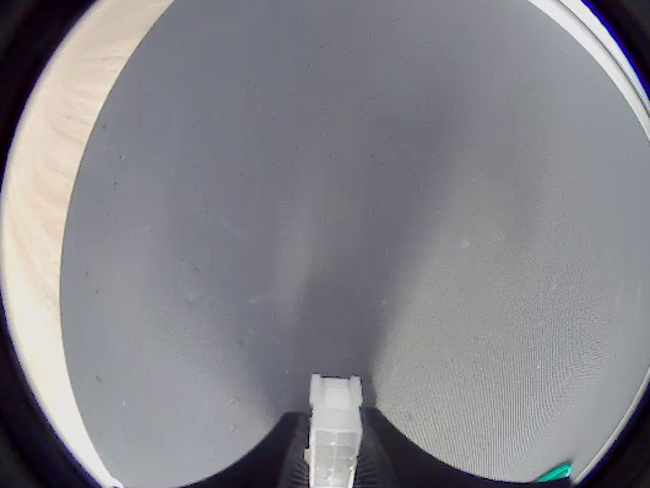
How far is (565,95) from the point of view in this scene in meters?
0.074

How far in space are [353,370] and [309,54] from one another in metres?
0.080

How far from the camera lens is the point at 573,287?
0.077m

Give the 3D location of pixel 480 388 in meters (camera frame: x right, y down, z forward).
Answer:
(0.042, 0.041, 0.079)

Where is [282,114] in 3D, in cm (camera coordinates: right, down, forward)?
(-1.0, -3.1, 7.7)

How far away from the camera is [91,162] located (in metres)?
0.080

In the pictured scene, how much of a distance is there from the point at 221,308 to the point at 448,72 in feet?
0.274

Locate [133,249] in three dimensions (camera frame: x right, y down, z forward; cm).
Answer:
(-5.3, 0.2, 8.0)

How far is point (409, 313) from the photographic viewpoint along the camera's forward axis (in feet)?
0.257

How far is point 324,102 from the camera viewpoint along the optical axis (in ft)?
0.252

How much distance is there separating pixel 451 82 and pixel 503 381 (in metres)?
0.084

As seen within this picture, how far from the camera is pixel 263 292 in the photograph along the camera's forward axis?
0.260ft

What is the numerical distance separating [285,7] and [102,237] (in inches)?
3.46

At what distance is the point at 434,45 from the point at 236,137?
0.059 meters

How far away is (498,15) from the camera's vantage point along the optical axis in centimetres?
7.3

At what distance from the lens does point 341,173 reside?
77 mm

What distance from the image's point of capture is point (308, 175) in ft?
0.255

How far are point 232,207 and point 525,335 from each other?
0.084 metres
